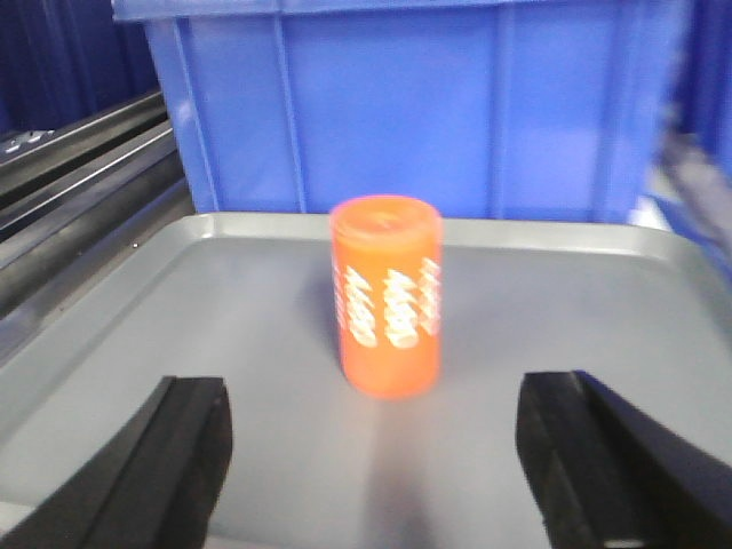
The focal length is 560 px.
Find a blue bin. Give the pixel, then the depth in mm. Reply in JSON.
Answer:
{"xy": [458, 104], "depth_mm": 360}

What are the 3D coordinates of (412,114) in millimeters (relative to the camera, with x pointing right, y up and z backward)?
(30, 91, -367)

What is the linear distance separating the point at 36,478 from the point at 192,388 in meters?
0.18

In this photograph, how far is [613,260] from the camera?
362 millimetres

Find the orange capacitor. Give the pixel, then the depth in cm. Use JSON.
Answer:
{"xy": [387, 296], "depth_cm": 23.7}

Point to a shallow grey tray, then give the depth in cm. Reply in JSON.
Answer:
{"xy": [230, 296], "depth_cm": 34.8}

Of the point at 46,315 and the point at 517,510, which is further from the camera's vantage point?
the point at 46,315

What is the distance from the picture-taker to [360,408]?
0.26 metres

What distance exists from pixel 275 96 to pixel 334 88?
40 millimetres

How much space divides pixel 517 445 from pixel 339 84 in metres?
0.29

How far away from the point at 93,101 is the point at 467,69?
57.0 cm

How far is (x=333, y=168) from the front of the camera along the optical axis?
0.39 meters

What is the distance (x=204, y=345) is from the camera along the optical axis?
30.6cm

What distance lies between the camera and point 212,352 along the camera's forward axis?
0.30 meters

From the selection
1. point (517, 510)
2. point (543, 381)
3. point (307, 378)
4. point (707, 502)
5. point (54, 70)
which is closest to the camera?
point (707, 502)

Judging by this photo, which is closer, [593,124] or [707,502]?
[707,502]

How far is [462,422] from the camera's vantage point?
24.7 centimetres

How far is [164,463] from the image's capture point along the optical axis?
0.273 ft

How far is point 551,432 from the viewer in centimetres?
9.1

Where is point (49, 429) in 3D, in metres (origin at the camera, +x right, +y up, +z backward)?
(-0.143, -0.079, -0.258)
